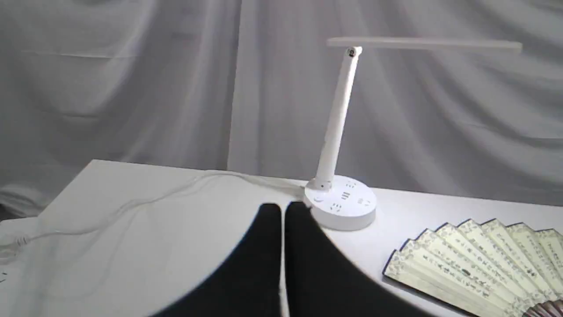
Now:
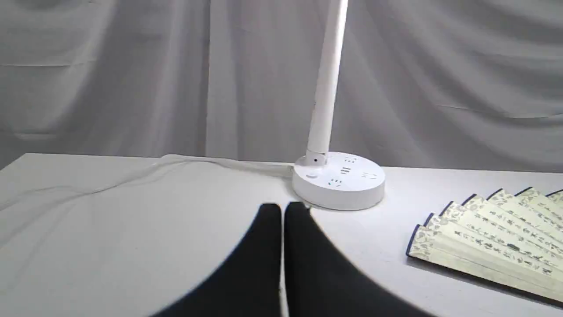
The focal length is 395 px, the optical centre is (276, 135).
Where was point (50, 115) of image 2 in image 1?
[93, 100]
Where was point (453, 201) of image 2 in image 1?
[427, 229]
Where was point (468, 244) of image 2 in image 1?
[431, 267]
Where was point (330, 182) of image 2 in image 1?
[332, 207]
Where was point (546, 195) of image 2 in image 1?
[506, 226]
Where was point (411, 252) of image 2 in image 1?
[386, 272]
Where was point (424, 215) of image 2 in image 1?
[402, 240]
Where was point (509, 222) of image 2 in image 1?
[468, 250]
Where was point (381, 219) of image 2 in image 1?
[369, 240]
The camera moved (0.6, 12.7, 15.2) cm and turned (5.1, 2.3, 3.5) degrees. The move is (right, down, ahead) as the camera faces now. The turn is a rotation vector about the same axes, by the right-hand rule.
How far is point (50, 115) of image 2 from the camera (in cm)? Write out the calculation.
Same point in image 1: (93, 100)
Lens distortion: small
With the camera's turn undone = (93, 100) rotated by (-5.1, -2.3, -3.5) degrees = (73, 147)
Disparity in y = 147 - 115 = 32 px
Pixels from centre = 147 - 135 = 12 px
Depth = (focal length * move down - pixels from centre * move ahead) / disparity = (395 * 12.7 - 12 * 15.2) / 32 = (5016.5 - 182.4) / 32 = 4834.1 / 32 = 151.1 cm
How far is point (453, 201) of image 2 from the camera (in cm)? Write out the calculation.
Same point in image 1: (427, 229)
Lens distortion: small
With the camera's turn undone = (427, 229) rotated by (-5.1, -2.3, -3.5) degrees = (419, 256)
Disparity in y = 256 - 201 = 55 px
Pixels from centre = 256 - 135 = 121 px
Depth = (focal length * move down - pixels from centre * move ahead) / disparity = (395 * 12.7 - 121 * 15.2) / 55 = (5016.5 - 1839.2) / 55 = 3177.3 / 55 = 57.8 cm
